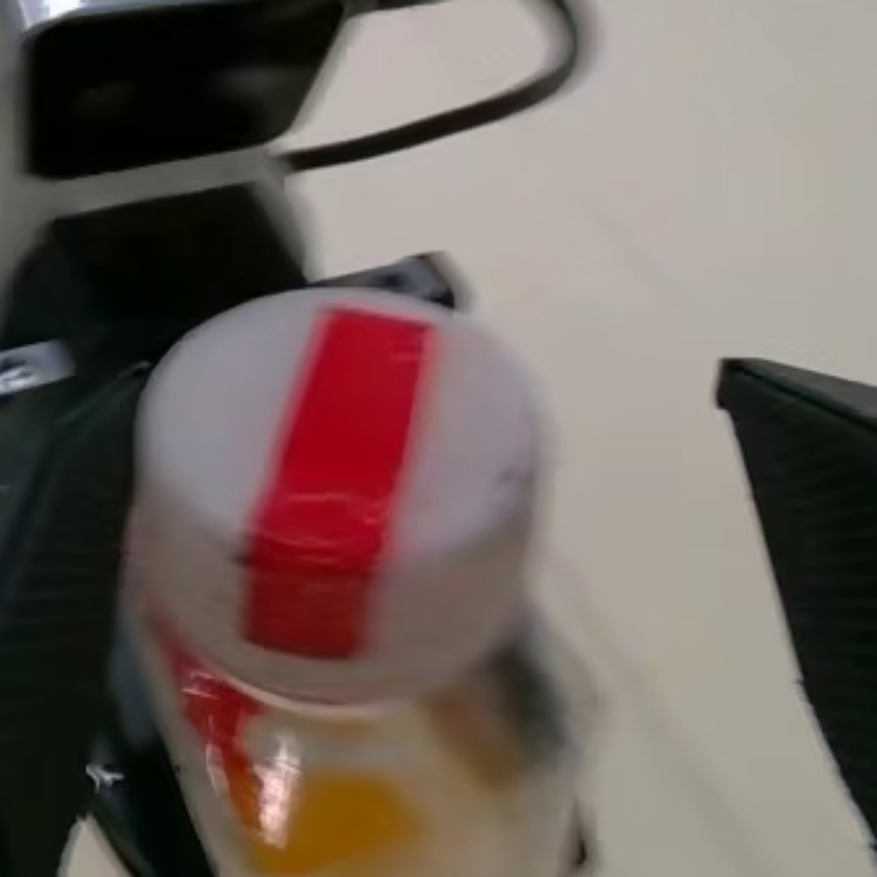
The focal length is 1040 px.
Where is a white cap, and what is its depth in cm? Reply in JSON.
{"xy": [332, 533], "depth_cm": 8.3}
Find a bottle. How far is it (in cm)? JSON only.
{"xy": [366, 700], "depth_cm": 9.2}
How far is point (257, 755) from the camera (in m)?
0.10
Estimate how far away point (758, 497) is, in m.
0.10
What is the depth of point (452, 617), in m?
0.09
